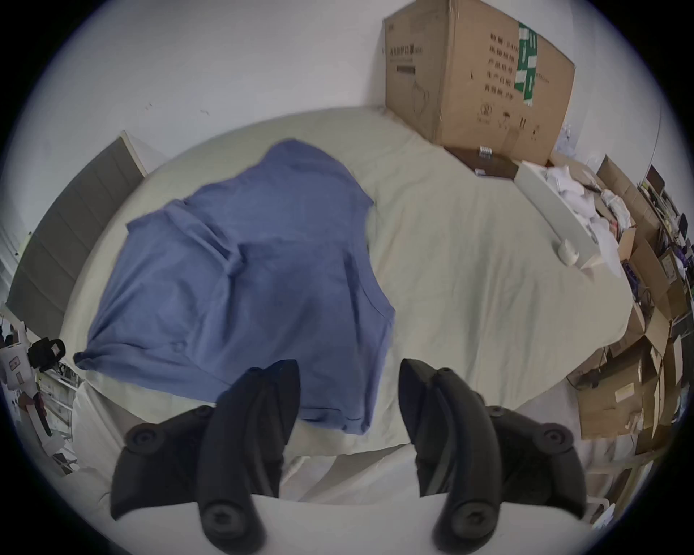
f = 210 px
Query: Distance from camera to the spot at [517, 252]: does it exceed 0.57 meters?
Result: No
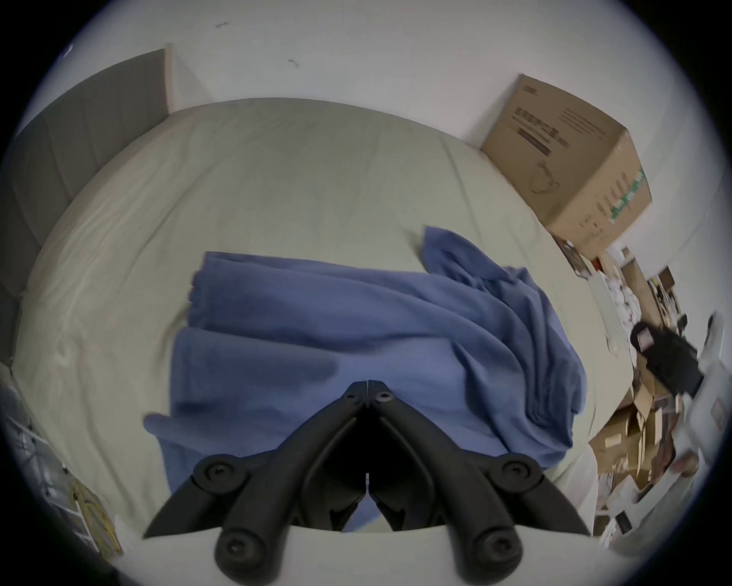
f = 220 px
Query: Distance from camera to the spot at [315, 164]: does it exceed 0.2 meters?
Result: Yes
